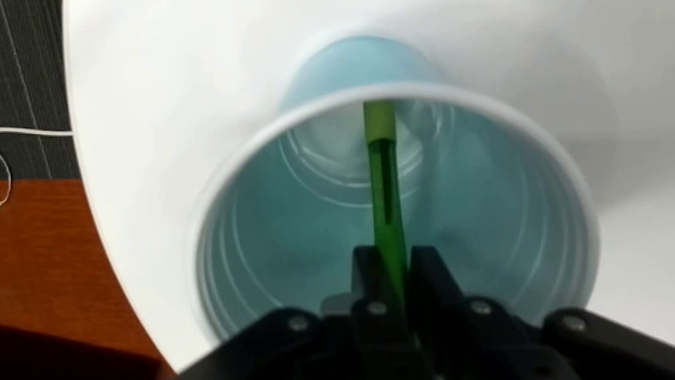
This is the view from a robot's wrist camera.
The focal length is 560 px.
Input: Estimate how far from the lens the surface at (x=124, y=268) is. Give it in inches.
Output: That's 10.3 in.
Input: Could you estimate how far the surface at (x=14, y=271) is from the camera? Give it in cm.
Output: Its depth is about 108.1 cm.
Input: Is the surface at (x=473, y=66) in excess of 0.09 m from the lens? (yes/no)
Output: Yes
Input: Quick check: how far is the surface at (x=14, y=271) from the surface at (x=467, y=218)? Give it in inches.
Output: Roughly 44.9 in.
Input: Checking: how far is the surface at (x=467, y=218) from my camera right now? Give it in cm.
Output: 19.2 cm.
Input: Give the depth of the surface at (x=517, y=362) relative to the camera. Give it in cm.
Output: Looks like 10.1 cm.
